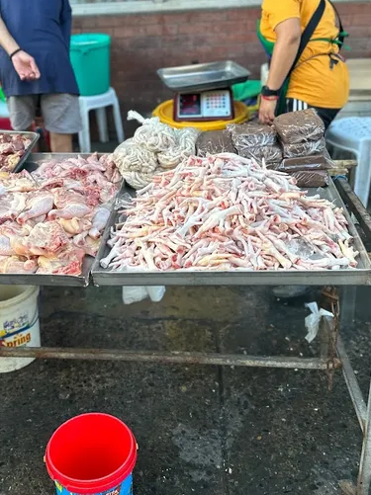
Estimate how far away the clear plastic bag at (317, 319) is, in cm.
347.1
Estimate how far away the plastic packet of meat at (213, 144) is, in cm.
309.8
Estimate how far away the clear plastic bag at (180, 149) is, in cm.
305.5
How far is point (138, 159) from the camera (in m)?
3.041
